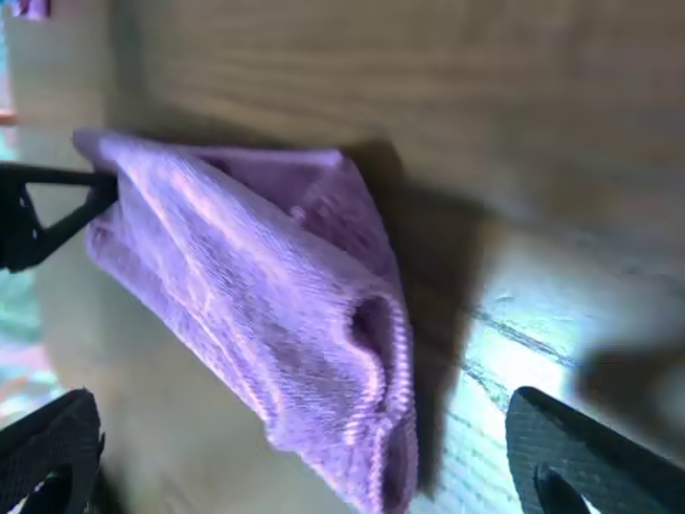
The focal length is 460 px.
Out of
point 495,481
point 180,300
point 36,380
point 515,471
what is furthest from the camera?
point 36,380

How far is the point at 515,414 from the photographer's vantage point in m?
0.096

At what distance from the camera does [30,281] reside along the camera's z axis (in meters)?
1.110

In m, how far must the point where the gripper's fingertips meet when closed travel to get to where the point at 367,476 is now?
0.048

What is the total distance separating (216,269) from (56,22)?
0.380 metres

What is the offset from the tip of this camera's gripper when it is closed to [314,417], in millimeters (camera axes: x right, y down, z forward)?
(1, 14, 46)

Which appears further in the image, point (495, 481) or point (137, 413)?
point (137, 413)

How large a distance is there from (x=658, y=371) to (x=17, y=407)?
1.512 metres

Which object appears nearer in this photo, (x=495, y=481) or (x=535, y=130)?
(x=535, y=130)

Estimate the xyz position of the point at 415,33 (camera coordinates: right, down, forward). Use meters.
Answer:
(0.018, -0.056, 0.117)

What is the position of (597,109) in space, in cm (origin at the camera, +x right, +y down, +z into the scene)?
(4.7, -2.8, 9.0)

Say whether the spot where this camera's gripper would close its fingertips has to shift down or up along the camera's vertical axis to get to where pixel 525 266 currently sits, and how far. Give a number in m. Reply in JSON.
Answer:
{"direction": "up", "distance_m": 0.032}

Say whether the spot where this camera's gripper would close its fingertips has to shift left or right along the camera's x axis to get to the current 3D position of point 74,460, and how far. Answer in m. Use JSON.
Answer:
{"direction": "left", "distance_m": 0.039}

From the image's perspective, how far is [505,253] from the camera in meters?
0.109

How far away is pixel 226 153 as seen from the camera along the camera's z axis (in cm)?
17.3

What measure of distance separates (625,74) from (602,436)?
6.2 centimetres

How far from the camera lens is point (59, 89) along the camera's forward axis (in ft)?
1.382

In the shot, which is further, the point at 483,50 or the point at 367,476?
the point at 367,476

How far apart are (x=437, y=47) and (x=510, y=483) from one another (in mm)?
107

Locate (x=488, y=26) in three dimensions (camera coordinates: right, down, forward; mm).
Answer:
(31, -50, 103)

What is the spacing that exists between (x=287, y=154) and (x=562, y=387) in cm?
10.1

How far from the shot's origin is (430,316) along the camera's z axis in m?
0.127

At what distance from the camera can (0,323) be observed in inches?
43.15

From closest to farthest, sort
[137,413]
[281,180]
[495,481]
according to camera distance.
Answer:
[495,481] → [281,180] → [137,413]

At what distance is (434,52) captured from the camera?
0.374 ft

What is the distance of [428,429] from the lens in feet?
0.441

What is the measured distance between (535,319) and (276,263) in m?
0.069
